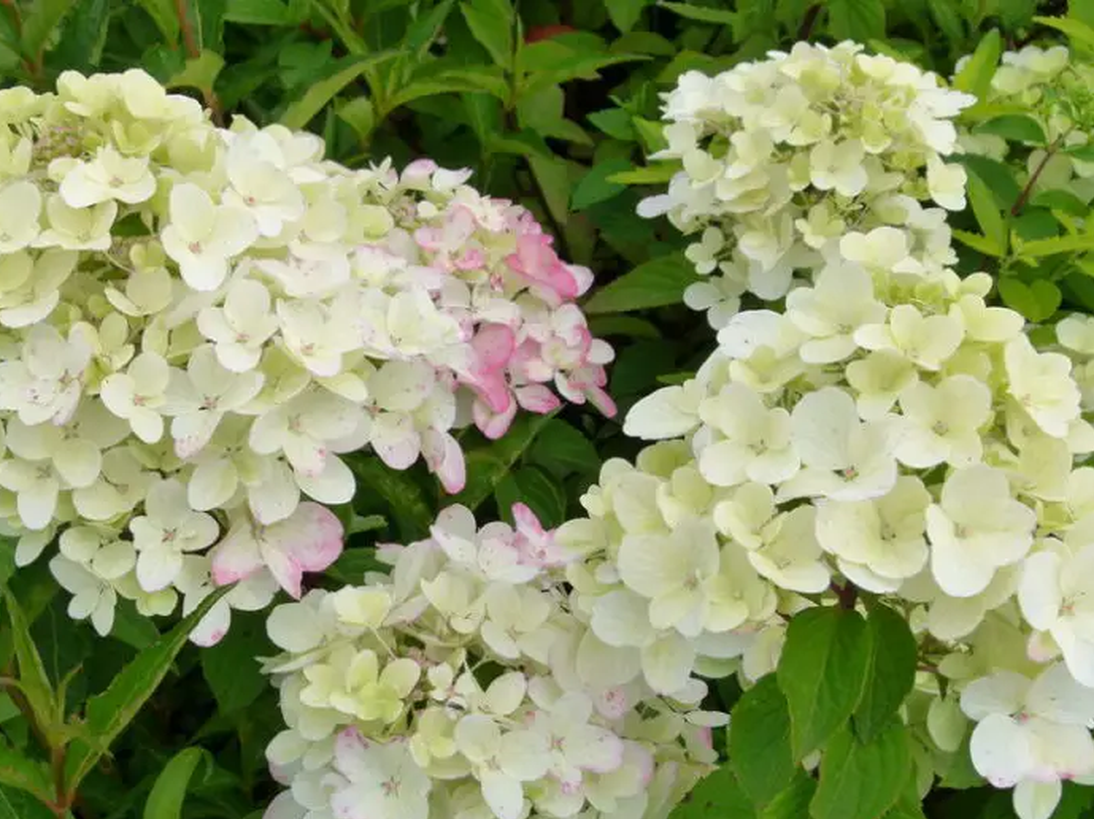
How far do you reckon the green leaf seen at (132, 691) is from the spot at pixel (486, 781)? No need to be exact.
5 in
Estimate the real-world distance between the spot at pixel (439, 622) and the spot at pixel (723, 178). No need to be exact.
10 in
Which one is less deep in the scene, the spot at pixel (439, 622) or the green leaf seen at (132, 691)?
The green leaf seen at (132, 691)
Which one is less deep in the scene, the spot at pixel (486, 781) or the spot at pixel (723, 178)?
The spot at pixel (486, 781)
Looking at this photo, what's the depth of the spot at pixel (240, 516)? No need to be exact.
26 in
